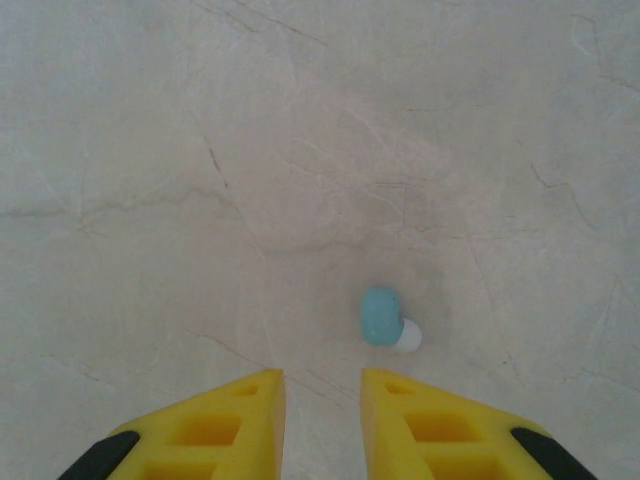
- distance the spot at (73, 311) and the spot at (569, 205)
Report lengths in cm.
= 20.8
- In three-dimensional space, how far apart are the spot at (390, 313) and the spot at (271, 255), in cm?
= 5.2
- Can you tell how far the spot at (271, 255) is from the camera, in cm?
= 15.8
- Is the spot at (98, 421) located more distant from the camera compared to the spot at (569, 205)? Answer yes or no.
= Yes
